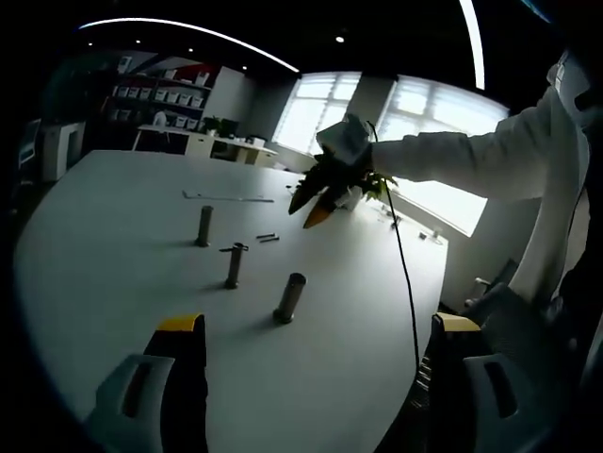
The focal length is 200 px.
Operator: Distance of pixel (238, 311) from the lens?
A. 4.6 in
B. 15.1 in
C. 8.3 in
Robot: C
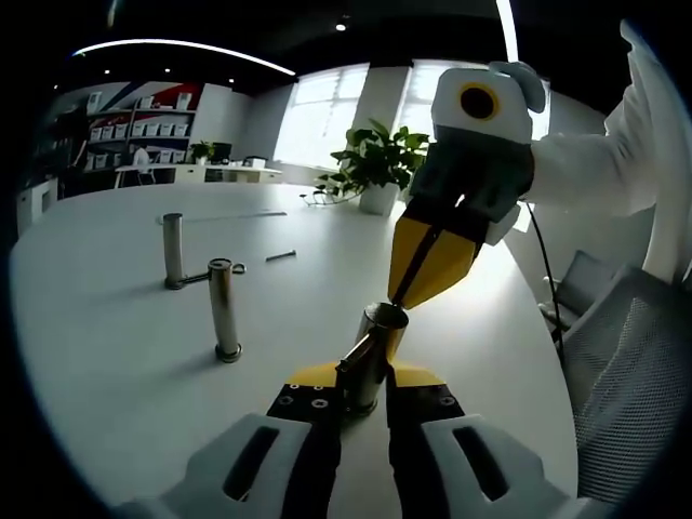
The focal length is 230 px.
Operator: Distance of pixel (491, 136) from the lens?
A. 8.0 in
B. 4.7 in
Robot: B
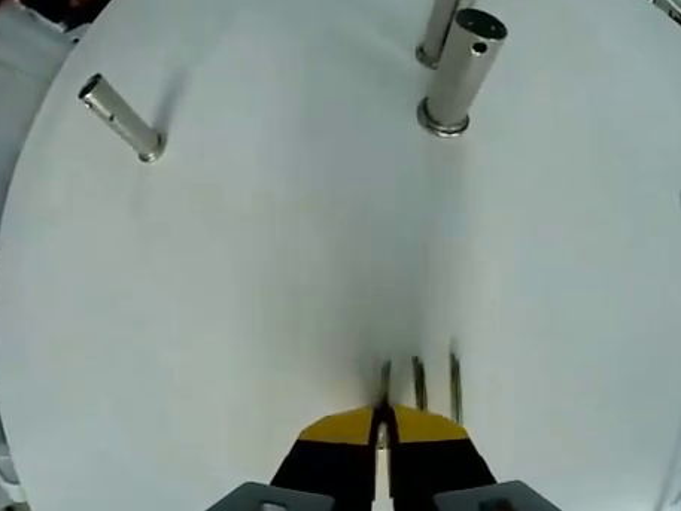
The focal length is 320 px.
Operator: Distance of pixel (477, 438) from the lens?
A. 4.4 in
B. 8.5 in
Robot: A
